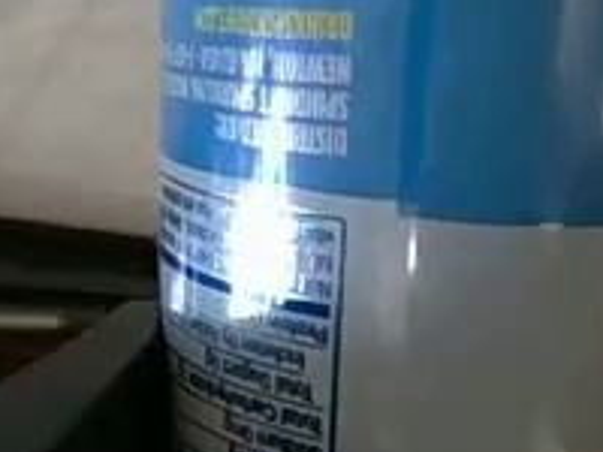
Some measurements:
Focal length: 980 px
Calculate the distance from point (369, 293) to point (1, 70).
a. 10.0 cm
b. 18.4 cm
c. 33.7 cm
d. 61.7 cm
b. 18.4 cm
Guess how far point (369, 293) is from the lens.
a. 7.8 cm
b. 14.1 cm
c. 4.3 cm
a. 7.8 cm
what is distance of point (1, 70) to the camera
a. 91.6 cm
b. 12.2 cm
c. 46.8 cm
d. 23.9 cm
d. 23.9 cm
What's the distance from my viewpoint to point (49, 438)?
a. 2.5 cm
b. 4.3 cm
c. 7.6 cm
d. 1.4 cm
c. 7.6 cm
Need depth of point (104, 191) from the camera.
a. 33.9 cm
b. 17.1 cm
a. 33.9 cm
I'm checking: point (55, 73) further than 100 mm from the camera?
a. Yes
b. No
a. Yes
